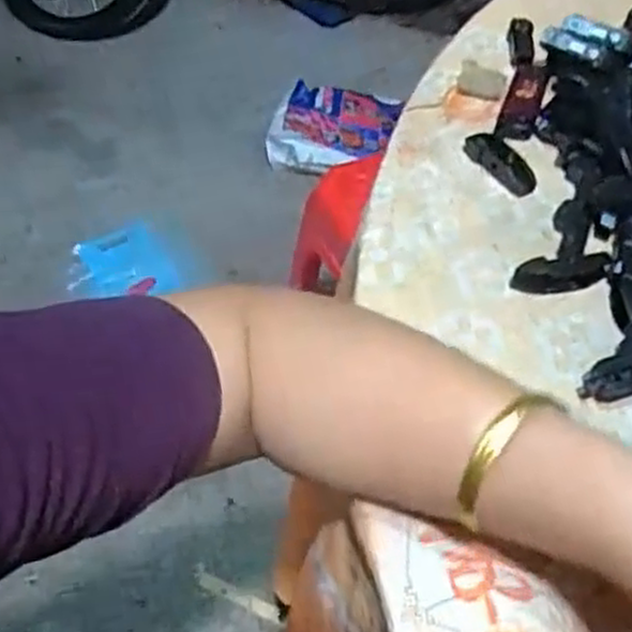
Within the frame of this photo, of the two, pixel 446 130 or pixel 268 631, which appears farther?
pixel 268 631

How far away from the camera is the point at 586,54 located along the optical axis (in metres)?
0.52

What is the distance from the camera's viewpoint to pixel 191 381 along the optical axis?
325 mm

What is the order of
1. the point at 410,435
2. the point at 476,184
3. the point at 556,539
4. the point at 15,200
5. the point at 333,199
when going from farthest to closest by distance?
the point at 15,200, the point at 333,199, the point at 476,184, the point at 410,435, the point at 556,539

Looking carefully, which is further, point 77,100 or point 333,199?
point 77,100

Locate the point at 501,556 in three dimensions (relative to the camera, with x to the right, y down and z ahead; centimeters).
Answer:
(7.5, 9.7, 34.1)

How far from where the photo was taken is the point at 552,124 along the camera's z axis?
0.50 metres

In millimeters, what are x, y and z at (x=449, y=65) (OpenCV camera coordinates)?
(90, -170, 541)

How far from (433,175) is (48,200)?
1098 mm

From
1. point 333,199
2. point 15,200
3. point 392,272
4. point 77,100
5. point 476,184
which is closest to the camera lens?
point 392,272

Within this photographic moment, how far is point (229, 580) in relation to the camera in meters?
1.07

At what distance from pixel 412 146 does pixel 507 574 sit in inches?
10.35

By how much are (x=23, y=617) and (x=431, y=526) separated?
0.83 metres

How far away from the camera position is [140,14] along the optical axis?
66.38 inches

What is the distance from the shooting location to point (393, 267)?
43.2cm

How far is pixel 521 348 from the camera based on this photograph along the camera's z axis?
15.90 inches

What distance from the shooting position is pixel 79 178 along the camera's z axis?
141.4 cm

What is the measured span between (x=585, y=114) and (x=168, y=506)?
0.85 meters

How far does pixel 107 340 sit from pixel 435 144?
0.26 m

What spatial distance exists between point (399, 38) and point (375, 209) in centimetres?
147.7

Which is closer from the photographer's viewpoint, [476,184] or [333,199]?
[476,184]

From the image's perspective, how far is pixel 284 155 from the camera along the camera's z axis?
59.78 inches

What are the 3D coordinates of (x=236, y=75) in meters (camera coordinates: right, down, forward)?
(-0.180, -0.544, 1.767)
